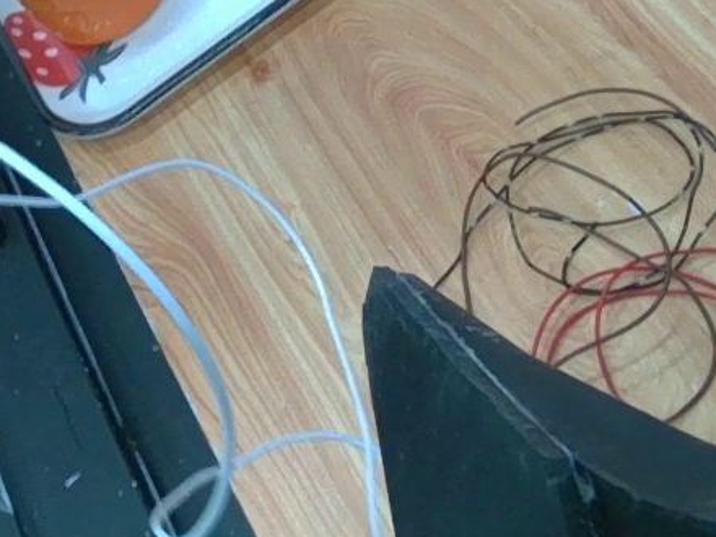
From the lens, the spot at pixel column 78, row 324 is about 528 millimetres away.
From the lens, the spot at pixel column 464, row 480 is about 105 millimetres away.
From the lens, the spot at pixel column 49, row 62 is about 580 millimetres away.
From the lens, the spot at pixel column 90, row 18 is about 553 millimetres away.
From the lens, the spot at pixel column 690, row 261 is about 461 millimetres away.
